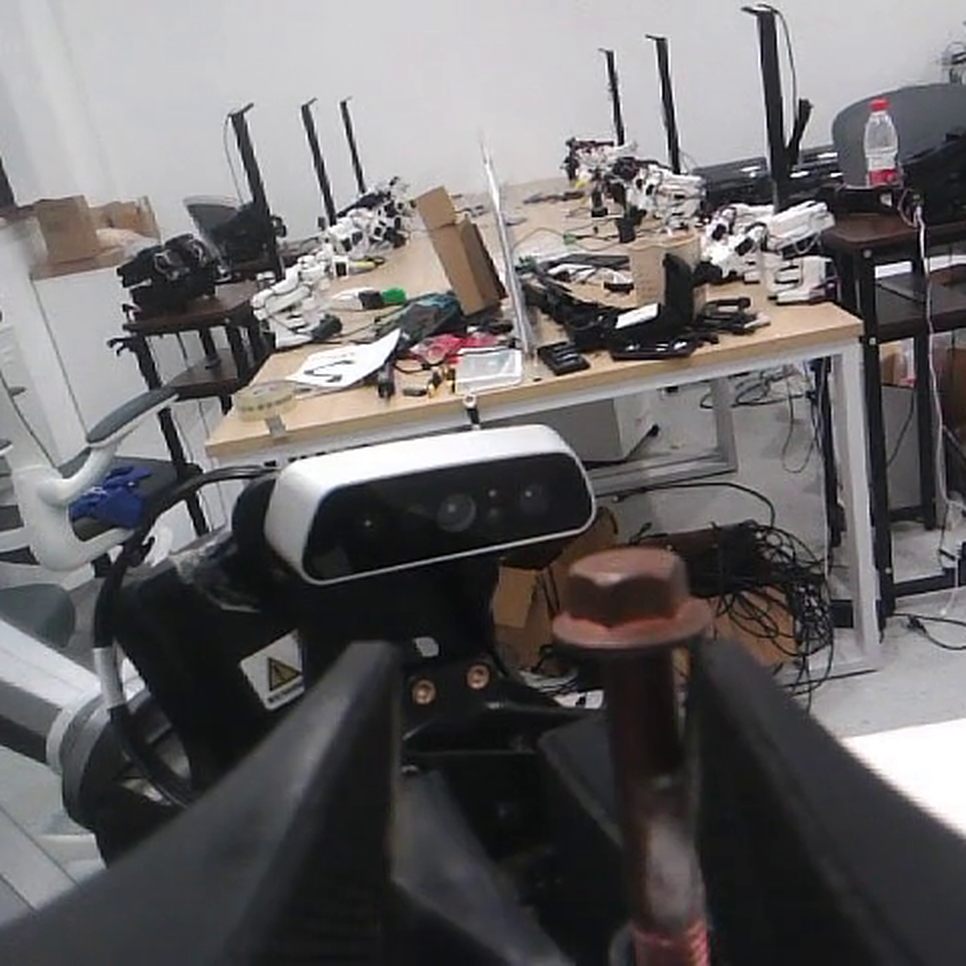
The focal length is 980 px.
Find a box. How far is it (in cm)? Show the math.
Position in the image: (67, 222)
Endpoints: (60, 199), (75, 260)
Span in pixels = √((75 − 60)² + (260 − 199)²) = 63 px
Real span ≈ 22.6 cm
Distance from the camera = focal length × real span / span in pixels = 980 × 22.6 / 63 = 351.6 cm
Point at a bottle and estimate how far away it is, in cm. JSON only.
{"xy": [880, 131], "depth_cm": 212.6}
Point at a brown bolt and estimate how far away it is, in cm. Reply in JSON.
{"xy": [630, 614], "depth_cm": 11.9}
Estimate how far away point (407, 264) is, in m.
3.028
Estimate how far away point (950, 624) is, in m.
2.108
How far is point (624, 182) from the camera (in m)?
3.232
